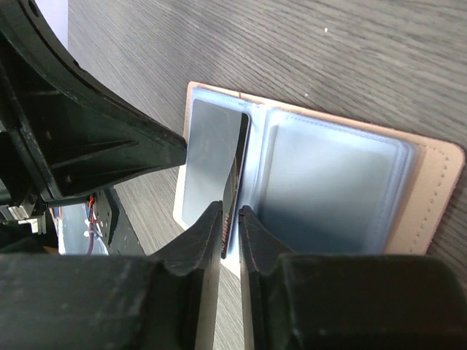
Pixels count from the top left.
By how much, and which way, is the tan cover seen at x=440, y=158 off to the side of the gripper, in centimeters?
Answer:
Approximately 7 centimeters to the right.
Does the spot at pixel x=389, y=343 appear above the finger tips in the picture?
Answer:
No.
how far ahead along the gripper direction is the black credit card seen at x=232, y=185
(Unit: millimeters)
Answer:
13 millimeters.
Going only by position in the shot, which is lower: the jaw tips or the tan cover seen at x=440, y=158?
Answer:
The jaw tips are lower in the shot.
